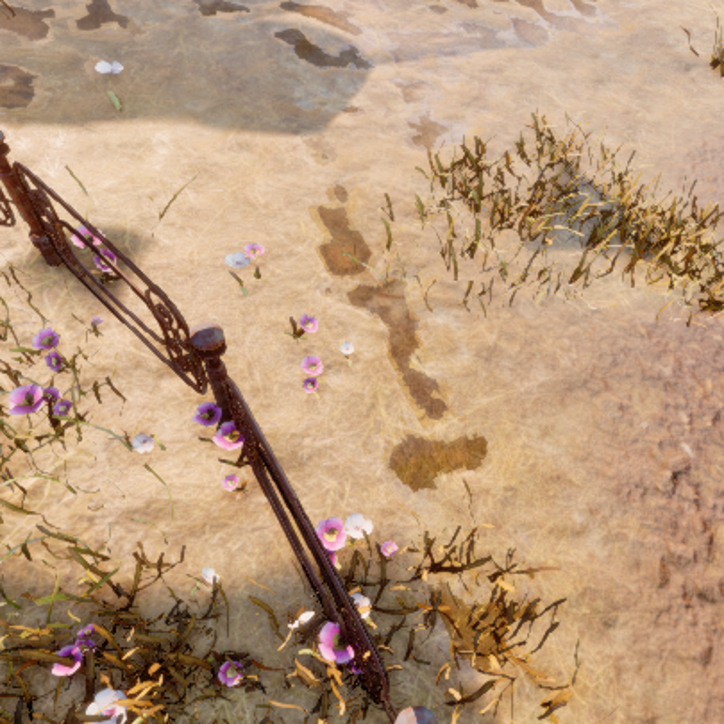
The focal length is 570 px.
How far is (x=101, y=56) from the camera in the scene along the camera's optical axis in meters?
6.40

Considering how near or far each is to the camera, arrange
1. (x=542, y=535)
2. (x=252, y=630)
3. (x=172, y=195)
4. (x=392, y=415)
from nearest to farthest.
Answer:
(x=252, y=630)
(x=542, y=535)
(x=392, y=415)
(x=172, y=195)

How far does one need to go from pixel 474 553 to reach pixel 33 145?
4920mm

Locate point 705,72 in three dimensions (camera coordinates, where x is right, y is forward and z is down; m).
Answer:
(4.26, 7.13, -3.52)

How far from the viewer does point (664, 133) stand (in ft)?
20.5

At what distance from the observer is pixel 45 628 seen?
2926 millimetres

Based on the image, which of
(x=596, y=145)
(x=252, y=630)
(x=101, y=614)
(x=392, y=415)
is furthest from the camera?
(x=596, y=145)

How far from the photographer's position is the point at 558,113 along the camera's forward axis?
637cm

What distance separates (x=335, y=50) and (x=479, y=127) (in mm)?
1955

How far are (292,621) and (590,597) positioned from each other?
66.5 inches

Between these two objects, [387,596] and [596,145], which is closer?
[387,596]

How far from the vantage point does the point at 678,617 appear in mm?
2979

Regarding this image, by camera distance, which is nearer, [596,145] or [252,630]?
[252,630]

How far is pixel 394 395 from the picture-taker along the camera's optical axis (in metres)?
3.93

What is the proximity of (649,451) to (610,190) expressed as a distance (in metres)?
2.92

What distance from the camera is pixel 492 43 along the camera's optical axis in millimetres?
7240

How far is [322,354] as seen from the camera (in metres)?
4.10

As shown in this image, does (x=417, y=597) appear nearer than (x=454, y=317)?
Yes

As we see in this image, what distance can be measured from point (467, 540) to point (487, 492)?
37 centimetres

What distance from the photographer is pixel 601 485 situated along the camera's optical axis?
11.6 ft

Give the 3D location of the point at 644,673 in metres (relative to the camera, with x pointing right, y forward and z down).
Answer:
(1.55, 2.78, 1.70)

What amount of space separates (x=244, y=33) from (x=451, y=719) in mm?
6975

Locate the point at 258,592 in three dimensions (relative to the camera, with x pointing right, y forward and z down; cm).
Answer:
(-55, 304, 126)
